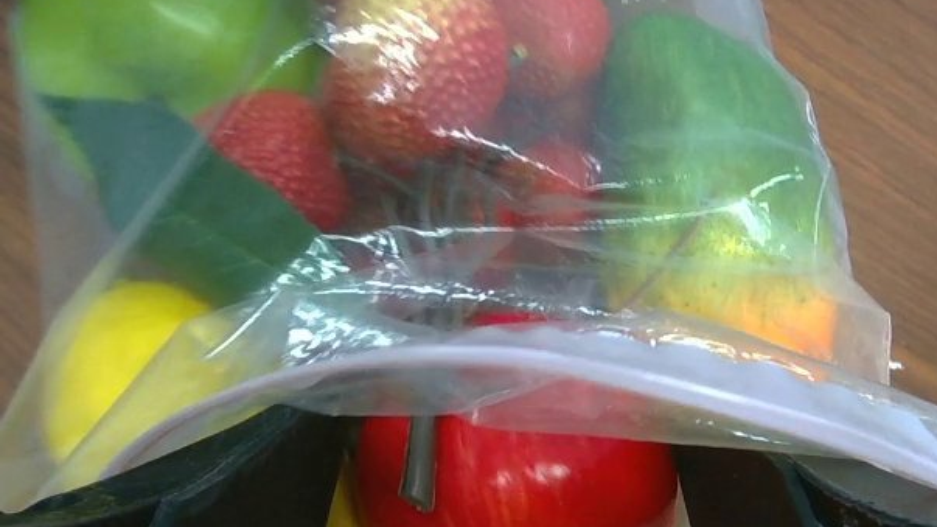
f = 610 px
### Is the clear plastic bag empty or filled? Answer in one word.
Filled

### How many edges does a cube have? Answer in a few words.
Twelve edges

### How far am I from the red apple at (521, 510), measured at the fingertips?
1.5 inches

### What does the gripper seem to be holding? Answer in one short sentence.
It seems to be holding a shiny red apple between its dark fingers.

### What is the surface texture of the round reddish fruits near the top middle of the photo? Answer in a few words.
Bumpy, with small raised dots

